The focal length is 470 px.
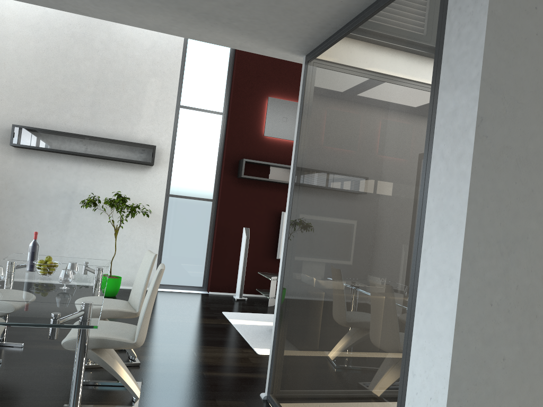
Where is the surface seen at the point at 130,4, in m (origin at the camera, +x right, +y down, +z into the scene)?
(-0.93, -1.32, 3.11)

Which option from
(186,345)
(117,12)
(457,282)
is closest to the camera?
(457,282)

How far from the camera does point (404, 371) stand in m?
2.02

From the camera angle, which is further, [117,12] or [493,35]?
[117,12]

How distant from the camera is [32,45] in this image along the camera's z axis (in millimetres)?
6991

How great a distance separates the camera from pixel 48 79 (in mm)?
7067

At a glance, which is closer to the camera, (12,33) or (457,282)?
(457,282)

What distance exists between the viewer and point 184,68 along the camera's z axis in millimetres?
7880

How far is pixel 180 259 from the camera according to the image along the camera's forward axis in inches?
311

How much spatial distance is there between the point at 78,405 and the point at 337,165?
2.24 m

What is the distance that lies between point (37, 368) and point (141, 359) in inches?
33.7

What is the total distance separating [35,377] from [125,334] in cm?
88

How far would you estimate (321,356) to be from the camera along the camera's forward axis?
9.25ft

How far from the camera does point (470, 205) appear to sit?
1769mm

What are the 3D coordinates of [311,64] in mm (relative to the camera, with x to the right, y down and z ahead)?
(300, -1054, 3574)

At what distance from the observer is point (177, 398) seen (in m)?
3.46

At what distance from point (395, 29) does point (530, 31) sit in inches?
28.9

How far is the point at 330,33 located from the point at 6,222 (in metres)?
5.86

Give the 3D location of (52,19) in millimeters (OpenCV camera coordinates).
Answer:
(-3289, -2763, 7071)

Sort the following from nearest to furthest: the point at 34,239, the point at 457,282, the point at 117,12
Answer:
the point at 457,282
the point at 117,12
the point at 34,239

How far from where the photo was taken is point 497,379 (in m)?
1.82

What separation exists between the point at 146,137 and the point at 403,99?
19.3 feet

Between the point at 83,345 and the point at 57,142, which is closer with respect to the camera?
the point at 83,345
